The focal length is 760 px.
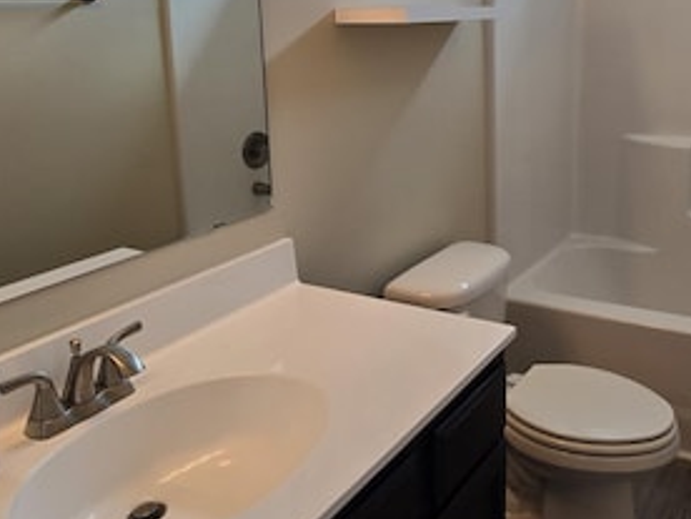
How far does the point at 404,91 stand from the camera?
1.97 metres

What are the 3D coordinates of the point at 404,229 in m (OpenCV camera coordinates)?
(0.17, -0.08, 2.06)

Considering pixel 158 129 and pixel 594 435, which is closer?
pixel 158 129

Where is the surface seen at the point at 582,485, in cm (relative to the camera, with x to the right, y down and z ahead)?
(61, 57, 194)

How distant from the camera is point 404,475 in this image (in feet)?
3.85

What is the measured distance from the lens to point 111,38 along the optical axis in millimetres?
1319

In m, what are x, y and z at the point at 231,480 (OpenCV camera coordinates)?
(-0.16, 0.33, 1.30)

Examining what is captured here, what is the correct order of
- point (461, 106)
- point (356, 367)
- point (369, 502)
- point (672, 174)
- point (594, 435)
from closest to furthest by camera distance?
point (369, 502) < point (356, 367) < point (594, 435) < point (461, 106) < point (672, 174)

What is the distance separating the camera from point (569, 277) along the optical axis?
9.48 feet

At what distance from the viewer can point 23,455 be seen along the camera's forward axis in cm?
119

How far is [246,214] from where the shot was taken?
5.23ft

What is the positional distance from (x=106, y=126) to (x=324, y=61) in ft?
1.75

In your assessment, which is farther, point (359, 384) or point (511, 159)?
point (511, 159)

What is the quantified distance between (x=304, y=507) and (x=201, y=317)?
1.93 feet

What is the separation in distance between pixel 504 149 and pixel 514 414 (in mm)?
939

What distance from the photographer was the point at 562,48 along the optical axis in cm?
284

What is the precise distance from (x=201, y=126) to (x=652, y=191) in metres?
2.07

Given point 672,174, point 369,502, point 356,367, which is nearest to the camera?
point 369,502

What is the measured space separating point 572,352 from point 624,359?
170 millimetres

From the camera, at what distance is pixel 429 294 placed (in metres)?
1.90

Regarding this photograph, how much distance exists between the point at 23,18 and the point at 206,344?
24.1 inches

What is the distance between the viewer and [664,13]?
8.97ft
